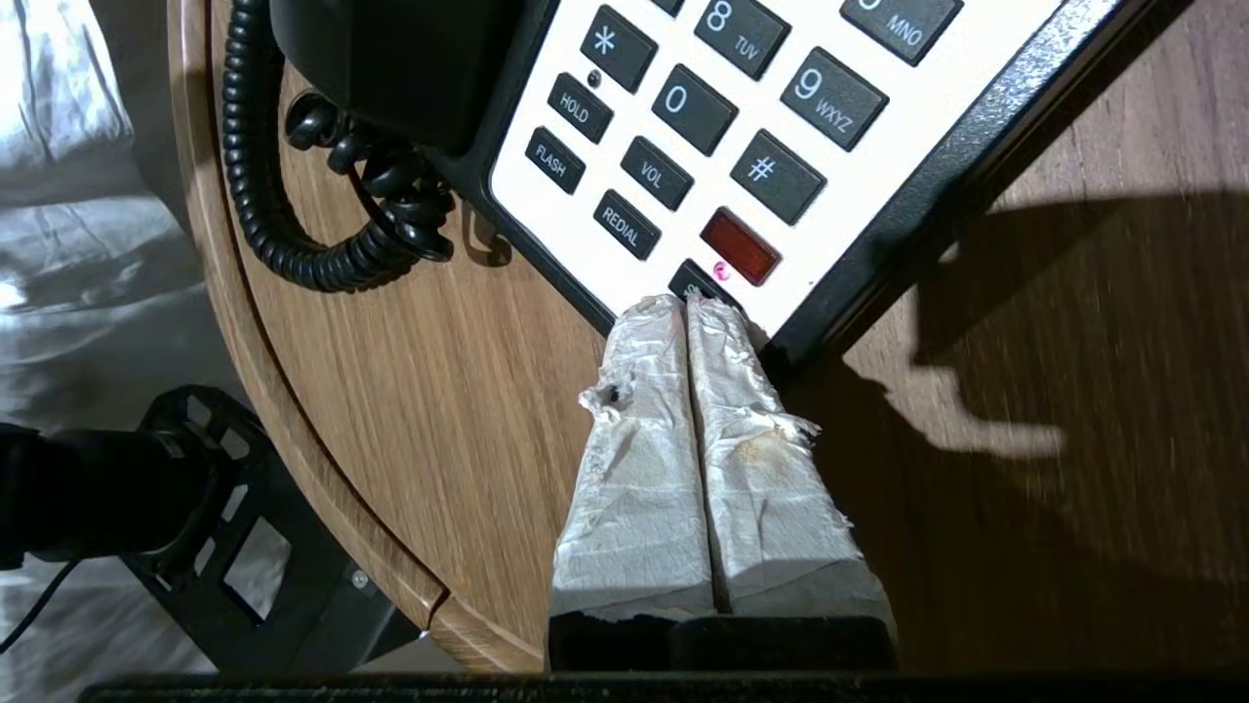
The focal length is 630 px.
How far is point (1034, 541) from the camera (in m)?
0.13
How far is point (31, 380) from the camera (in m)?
0.47
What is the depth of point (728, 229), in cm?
11.4
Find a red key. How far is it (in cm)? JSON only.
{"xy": [742, 245], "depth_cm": 11.4}
